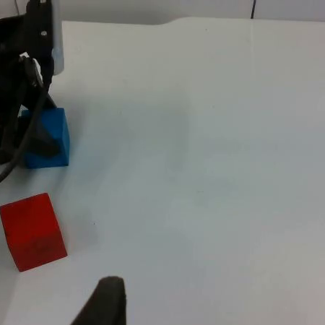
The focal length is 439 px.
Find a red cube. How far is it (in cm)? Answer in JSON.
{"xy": [32, 231], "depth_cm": 40.1}
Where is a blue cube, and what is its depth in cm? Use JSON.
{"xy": [56, 138], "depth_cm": 48.2}
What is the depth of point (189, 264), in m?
0.429
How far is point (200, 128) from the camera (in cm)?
55.5
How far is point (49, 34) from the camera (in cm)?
39.8
